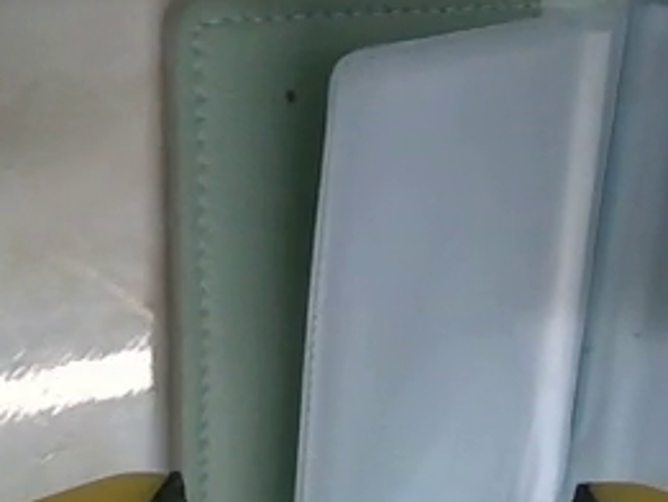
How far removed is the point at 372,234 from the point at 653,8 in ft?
0.20

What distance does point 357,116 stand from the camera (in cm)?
13.1

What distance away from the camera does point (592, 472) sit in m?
0.19

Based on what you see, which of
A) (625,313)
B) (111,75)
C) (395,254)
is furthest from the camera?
(625,313)

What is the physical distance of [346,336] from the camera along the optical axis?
148 millimetres

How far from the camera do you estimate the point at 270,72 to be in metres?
0.13

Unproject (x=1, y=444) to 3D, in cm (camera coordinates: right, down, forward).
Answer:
(-4.3, 2.5, 13.5)

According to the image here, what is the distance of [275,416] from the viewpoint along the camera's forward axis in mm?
150

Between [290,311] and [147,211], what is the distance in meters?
0.03

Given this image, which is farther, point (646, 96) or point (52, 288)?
point (646, 96)

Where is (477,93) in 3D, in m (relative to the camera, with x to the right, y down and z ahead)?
(0.021, -0.023, 0.144)

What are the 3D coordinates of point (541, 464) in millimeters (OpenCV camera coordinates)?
(37, 38, 183)

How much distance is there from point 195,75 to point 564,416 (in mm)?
95

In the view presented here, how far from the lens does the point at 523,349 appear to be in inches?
6.65

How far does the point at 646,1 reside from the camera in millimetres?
163

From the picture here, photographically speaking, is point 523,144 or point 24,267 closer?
point 24,267

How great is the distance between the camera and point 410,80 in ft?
0.44

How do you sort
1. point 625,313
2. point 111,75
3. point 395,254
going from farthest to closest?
point 625,313 → point 395,254 → point 111,75

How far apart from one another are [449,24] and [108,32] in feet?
0.16

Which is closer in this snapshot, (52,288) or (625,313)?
(52,288)

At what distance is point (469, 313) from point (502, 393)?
0.02 meters

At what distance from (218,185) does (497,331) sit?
0.06 m

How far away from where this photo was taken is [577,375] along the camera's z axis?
17.9cm
